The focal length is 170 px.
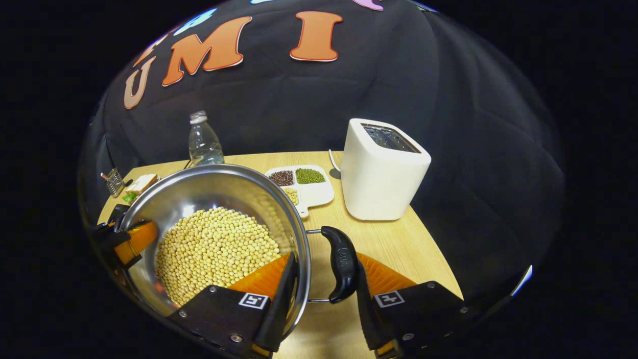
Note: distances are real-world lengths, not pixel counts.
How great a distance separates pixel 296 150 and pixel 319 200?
0.35m

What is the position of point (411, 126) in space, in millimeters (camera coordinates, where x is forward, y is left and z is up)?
(582, -392, 258)

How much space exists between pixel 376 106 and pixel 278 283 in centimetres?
63.9

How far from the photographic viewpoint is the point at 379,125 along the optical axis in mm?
345

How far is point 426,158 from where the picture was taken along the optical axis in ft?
0.69

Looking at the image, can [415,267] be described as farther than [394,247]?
No

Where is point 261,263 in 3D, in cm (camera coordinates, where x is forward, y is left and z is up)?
(15.3, 6.4, -10.5)

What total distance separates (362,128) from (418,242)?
0.27m

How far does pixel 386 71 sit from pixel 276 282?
68.3cm

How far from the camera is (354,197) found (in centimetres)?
27.6

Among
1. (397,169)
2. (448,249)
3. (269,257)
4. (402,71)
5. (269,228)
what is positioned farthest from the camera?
(448,249)

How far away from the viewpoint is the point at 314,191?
1.157 ft

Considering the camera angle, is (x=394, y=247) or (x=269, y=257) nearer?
(x=269, y=257)

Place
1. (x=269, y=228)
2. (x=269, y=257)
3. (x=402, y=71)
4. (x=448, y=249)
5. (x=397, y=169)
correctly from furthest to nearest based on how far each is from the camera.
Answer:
(x=448, y=249), (x=402, y=71), (x=397, y=169), (x=269, y=228), (x=269, y=257)

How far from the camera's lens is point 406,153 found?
0.692ft

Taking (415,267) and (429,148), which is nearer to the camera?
(415,267)

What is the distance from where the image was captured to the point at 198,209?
19.7 centimetres

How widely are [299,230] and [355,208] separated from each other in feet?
0.57

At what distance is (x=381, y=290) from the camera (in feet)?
0.23

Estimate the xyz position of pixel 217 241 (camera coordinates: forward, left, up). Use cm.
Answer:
(16.4, 12.8, -8.8)

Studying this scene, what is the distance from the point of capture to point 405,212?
317 mm

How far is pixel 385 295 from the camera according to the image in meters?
0.06

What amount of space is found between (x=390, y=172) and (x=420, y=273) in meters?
0.20
